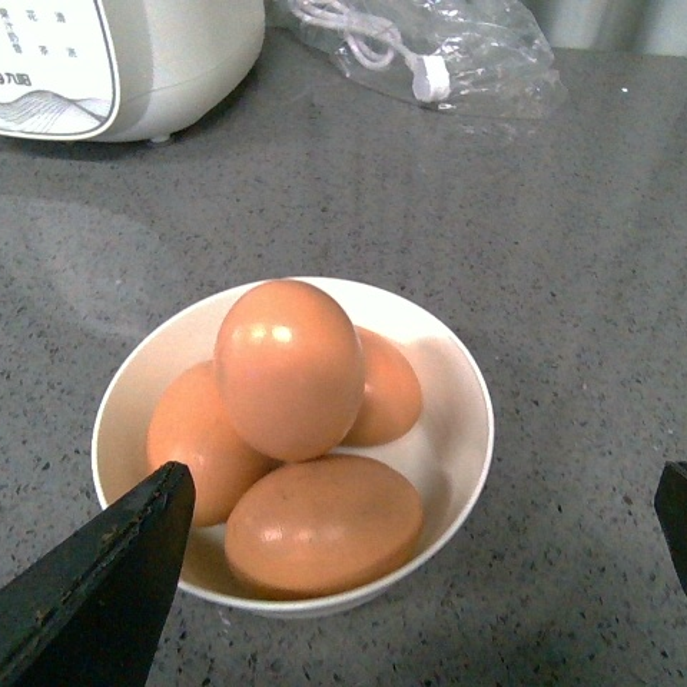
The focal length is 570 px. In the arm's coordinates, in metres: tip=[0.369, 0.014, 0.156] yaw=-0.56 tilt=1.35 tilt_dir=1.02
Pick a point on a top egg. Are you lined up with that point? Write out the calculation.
Top egg: pixel (289, 365)
Spot straight below the gripper: (395, 664)
Gap right in the picture ≈ -0.028 m
Gap up in the picture ≈ 0.043 m
Picture right, in the arm's axes = (cos(yaw), sin(yaw)) = (cos(-0.56), sin(-0.56)) = (0.847, -0.531)
Picture up, in the arm's axes = (-sin(yaw), cos(yaw)) = (0.531, 0.847)
Move = gap right × picture right + gap up × picture up = -0.028 × (0.847, -0.531) + 0.043 × (0.531, 0.847) = (-0.001, 0.051) m
New position = tip + move = (0.369, 0.014) + (-0.001, 0.051) = (0.368, 0.065) m
Length of the move = √((-0.001)² + 0.051²) = 0.051 m
Lined up (within 0.02 m)? 0.051 ≥ 0.02, so no
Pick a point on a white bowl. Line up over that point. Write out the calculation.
White bowl: pixel (458, 372)
Spot straight below the gripper: (395, 664)
Gap right in the picture ≈ 0.021 m
Gap up in the picture ≈ 0.072 m
Picture right, in the arm's axes = (cos(yaw), sin(yaw)) = (cos(-0.56), sin(-0.56)) = (0.847, -0.531)
Picture up, in the arm's axes = (-sin(yaw), cos(yaw)) = (0.531, 0.847)
Move = gap right × picture right + gap up × picture up = 0.021 × (0.847, -0.531) + 0.072 × (0.531, 0.847) = (0.056, 0.050) m
New position = tip + move = (0.369, 0.014) + (0.056, 0.050) = (0.425, 0.064) m
Length of the move = √(0.056² + 0.050²) = 0.075 m
Lined up to begin with (within 0.02 m)? 0.075 ≥ 0.02, so no
